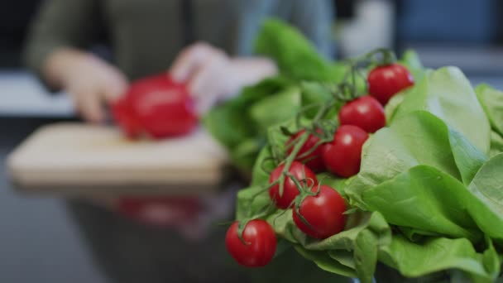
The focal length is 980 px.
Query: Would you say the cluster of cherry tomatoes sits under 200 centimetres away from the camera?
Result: Yes.
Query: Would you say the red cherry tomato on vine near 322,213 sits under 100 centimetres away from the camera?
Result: Yes.
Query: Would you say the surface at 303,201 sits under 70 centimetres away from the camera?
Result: Yes.
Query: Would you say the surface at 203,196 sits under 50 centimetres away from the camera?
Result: No.
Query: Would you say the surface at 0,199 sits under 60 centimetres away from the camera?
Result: No.
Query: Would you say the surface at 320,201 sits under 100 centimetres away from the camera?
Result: Yes.
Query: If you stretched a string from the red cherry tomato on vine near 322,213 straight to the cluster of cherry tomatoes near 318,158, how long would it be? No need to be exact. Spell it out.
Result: Seven centimetres.
